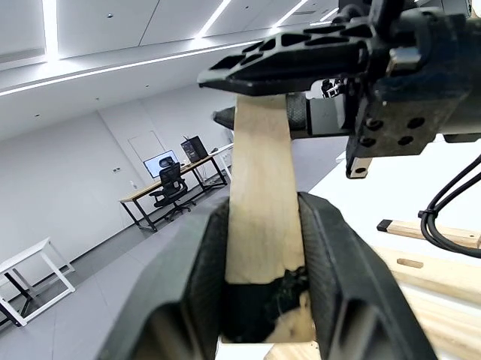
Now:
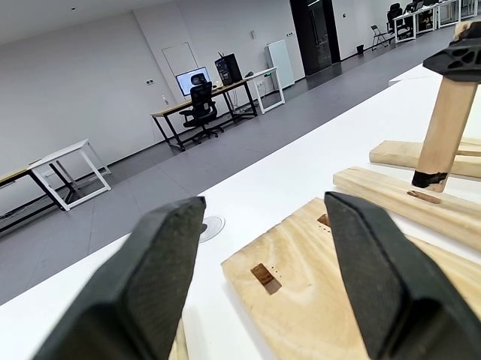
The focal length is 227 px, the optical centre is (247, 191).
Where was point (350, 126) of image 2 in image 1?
hidden
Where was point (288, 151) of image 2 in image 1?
hidden
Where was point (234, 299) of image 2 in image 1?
out of view
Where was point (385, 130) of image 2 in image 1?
hidden
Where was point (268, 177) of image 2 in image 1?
hidden
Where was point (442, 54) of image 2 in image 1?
moved
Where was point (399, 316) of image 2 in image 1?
on the gripper
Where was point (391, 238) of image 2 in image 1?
on the gripper
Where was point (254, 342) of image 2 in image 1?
out of view
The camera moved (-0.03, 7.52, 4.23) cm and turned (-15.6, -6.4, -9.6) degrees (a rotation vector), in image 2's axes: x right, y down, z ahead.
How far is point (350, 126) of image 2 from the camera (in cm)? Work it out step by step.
In image 1: hidden, so can't triangulate
Estimated depth ≈ 51.8 cm
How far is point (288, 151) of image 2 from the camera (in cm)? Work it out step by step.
In image 1: hidden, so can't triangulate
Estimated depth ≈ 51.4 cm
